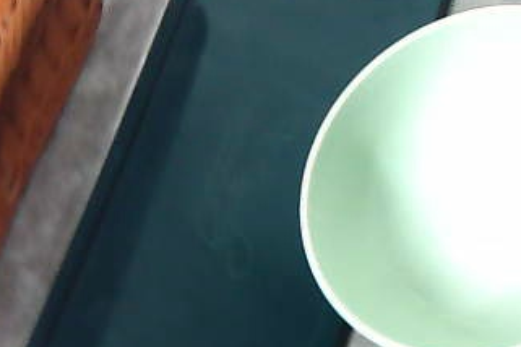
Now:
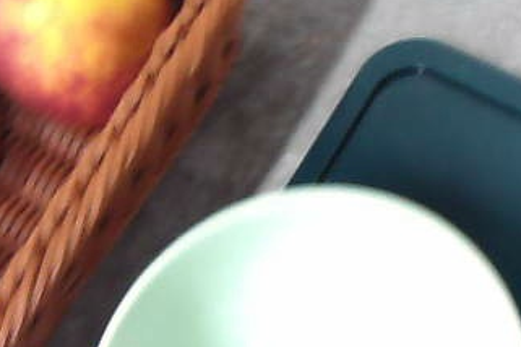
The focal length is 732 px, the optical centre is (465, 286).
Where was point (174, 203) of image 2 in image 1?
[75, 117]
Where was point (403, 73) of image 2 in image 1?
out of view
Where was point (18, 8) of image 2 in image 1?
out of view
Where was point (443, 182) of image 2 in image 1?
[245, 29]
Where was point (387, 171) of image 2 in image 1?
[207, 38]
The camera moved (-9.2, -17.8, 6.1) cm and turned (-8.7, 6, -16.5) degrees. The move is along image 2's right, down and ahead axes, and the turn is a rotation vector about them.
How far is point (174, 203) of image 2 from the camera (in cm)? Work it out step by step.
Same point in image 1: (75, 117)
Lens distortion: small
With the camera's turn undone = (75, 117) rotated by (8.7, -6, 16.5) degrees = (34, -151)
Parallax in y = -151 − 203 = -354 px
Pixels from centre = -151 − 286 = -437 px
Depth = (focal length × move down − pixels from centre × move ahead) / parallax = (732 × (-17.8) − (-437) × 6.1) / (-354) = (-13029.6 − (-2665.7)) / (-354) = -10363.9 / (-354) = 29.3 cm
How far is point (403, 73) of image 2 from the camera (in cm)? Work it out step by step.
Same point in image 1: out of view, so can't triangulate
Estimated depth ≈ 29.1 cm
